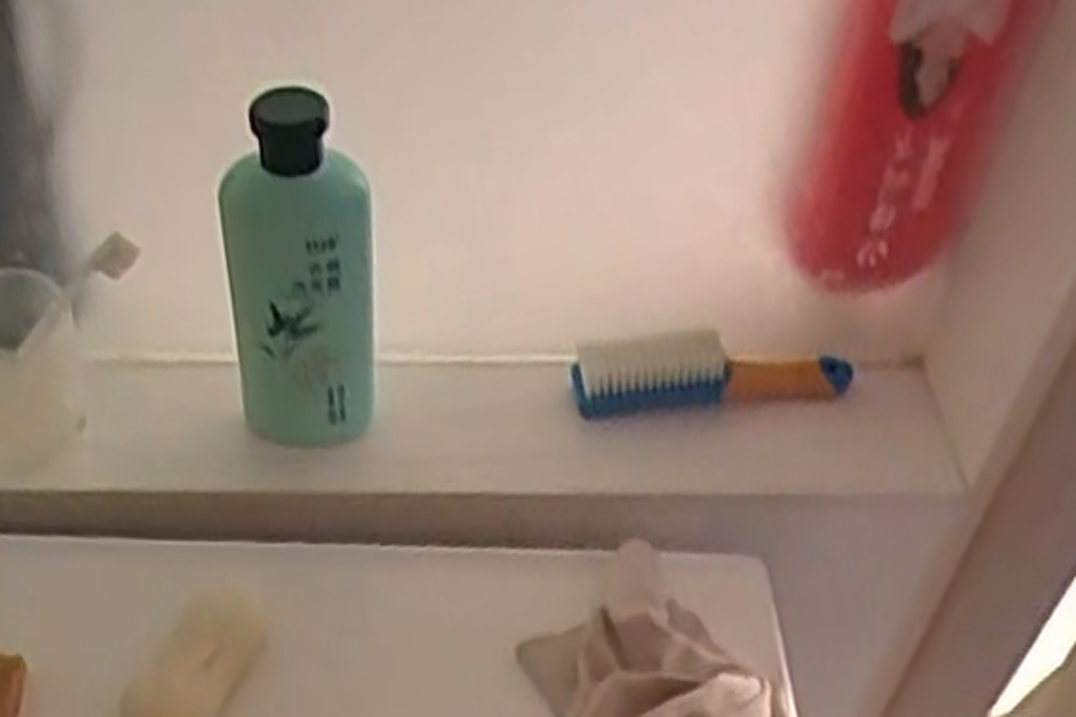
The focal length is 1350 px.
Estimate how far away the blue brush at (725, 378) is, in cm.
75.9
